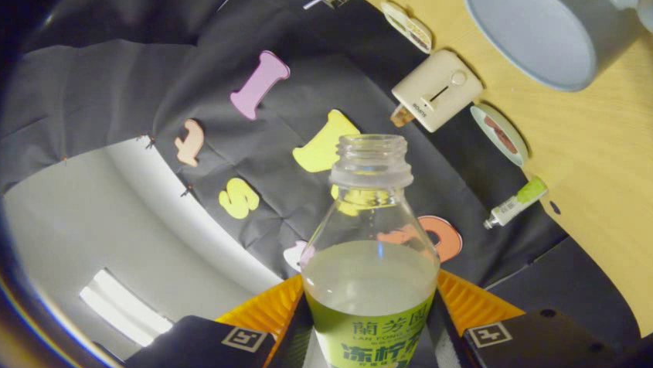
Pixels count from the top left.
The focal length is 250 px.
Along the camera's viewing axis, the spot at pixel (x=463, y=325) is 71mm out.
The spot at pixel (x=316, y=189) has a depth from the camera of 925mm.
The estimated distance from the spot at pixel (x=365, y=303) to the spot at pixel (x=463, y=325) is 41mm.
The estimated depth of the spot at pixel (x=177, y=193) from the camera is 1270mm.
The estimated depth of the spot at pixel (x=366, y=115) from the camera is 727mm.
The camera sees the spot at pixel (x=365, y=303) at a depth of 86mm.
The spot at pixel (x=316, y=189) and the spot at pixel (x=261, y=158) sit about 254mm from each other.
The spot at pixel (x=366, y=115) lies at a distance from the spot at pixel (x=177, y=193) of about 1187mm.
